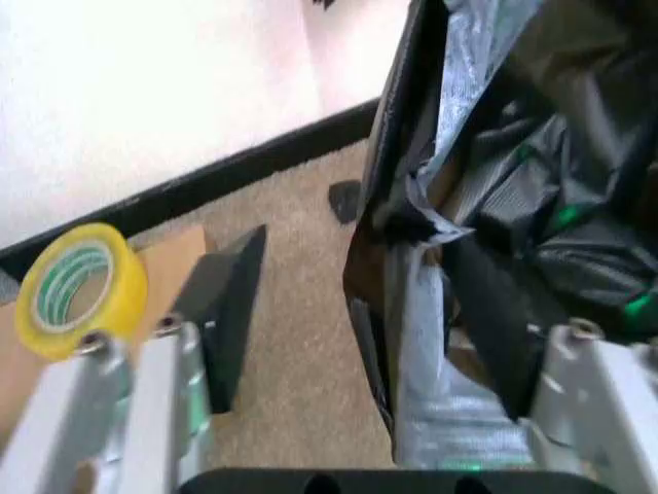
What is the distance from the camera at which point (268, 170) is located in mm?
531

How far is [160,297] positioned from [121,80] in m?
0.195

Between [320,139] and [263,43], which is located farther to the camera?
[320,139]

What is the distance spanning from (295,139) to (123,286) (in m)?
0.282

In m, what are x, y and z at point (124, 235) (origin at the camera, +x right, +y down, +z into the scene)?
(-0.313, -0.018, 0.498)

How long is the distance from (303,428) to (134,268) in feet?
0.785

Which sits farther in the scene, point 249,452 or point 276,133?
point 276,133

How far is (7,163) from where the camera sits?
0.389m

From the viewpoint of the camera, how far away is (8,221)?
432 mm

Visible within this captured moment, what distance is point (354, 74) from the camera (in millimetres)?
489

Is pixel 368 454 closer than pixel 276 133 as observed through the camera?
Yes

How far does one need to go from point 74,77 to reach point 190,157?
148 millimetres

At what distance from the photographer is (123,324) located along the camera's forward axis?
1.184ft

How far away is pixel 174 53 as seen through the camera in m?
0.383

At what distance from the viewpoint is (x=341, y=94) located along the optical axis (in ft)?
1.651

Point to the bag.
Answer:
(494, 154)

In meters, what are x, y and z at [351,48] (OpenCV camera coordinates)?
(0.029, -0.212, 0.463)

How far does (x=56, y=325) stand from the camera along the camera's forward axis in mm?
338
